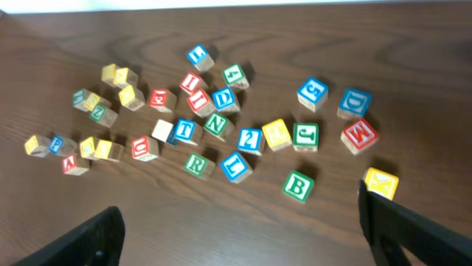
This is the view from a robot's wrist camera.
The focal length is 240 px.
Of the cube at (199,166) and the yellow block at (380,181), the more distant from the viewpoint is the cube.
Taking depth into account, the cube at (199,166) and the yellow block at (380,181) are twenty-three centimetres apart.
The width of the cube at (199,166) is four centimetres.
